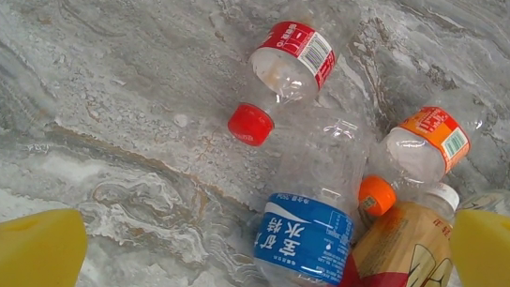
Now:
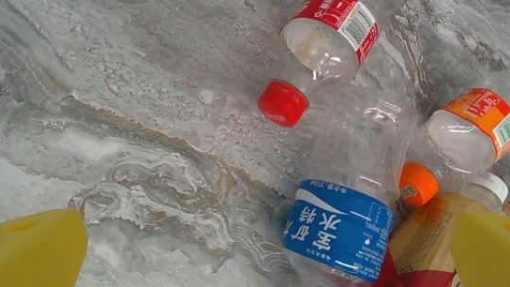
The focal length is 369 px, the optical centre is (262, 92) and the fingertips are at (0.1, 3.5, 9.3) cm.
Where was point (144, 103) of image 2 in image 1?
[123, 128]
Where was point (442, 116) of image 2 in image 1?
[398, 133]
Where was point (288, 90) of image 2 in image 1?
[255, 112]
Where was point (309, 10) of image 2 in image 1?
[273, 40]
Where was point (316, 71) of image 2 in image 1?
[279, 95]
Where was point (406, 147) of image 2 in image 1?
[363, 161]
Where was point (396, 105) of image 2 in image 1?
[352, 123]
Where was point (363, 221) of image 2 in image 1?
[324, 228]
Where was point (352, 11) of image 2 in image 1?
[310, 41]
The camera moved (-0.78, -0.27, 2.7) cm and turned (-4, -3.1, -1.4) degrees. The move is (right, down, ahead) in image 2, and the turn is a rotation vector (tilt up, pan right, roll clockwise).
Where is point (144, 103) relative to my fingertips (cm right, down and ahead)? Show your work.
Match in image 1: (123, 128)
Lens distortion: small
Corrected for the turn = (123, 128) rotated by (4, 3.1, 1.4) degrees = (145, 99)
Disparity in y = 99 - 103 = -4 px, too small to triangulate
Depth ≈ 24.3 cm
Right of the camera = (x - centre x) × depth / focal length = (144 - 262) × 24.3 / 369 = -7.8 cm
Down from the camera = (y - centre y) × depth / focal length = (103 - 92) × 24.3 / 369 = 0.7 cm
From the fingertips = (right, down, depth) - fingertips = (-7.8, 0.7, 24.3) - (0.1, 3.5, 9.3) = (-7.9, -2.8, 15.0) cm
Between the fingers? no
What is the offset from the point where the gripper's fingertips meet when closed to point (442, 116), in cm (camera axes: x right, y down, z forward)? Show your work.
Match in image 1: (398, 133)
Lens distortion: small, but the parallax is too slight for a reliable depth
Depth ≈ 29.9 cm
Right of the camera = (x - centre x) × depth / focal length = (442 - 262) × 29.9 / 369 = 14.6 cm
Down from the camera = (y - centre y) × depth / focal length = (116 - 92) × 29.9 / 369 = 1.9 cm
From the fingertips = (right, down, depth) - fingertips = (14.6, 1.9, 29.9) - (0.1, 3.5, 9.3) = (14.5, -1.6, 20.6) cm
Between the fingers? no
